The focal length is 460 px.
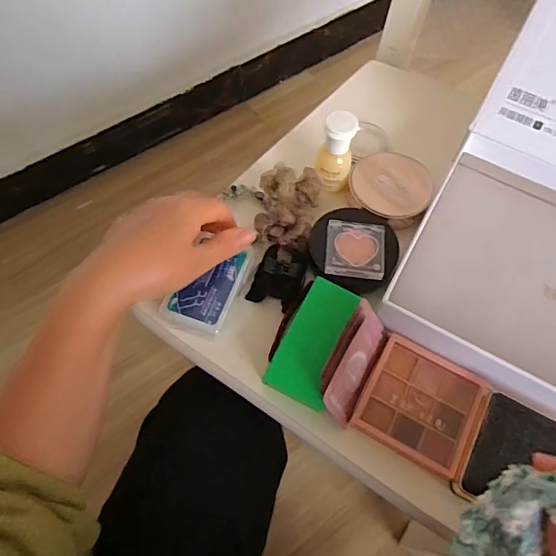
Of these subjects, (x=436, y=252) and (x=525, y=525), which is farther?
(x=436, y=252)

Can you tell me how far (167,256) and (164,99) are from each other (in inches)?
28.36

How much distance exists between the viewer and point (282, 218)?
1.221 ft

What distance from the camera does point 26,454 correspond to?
29.3cm

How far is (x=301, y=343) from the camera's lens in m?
0.336

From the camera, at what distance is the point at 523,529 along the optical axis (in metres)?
0.191

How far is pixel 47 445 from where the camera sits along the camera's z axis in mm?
301

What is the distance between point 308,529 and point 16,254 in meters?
0.729

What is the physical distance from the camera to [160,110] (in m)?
0.931

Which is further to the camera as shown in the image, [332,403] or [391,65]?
[391,65]

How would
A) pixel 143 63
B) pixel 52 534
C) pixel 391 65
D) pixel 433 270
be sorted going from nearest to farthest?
pixel 52 534 → pixel 433 270 → pixel 391 65 → pixel 143 63

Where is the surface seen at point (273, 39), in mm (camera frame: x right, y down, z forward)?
(-9, -497, 957)

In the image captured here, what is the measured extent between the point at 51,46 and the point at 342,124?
606 millimetres

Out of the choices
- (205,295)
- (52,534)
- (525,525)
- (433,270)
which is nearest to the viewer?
(525,525)

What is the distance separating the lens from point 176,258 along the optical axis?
30.7 centimetres

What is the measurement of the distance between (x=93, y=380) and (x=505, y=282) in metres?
0.331

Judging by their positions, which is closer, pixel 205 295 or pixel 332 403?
pixel 332 403

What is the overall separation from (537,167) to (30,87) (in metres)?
0.759

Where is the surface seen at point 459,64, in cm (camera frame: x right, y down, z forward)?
(21.8, -25.7, 55.2)

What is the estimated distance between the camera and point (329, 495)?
2.294 feet

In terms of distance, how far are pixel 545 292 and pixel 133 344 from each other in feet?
2.071

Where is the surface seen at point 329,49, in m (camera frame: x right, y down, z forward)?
(0.117, -0.523, 1.050)

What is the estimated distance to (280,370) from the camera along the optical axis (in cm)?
32.9
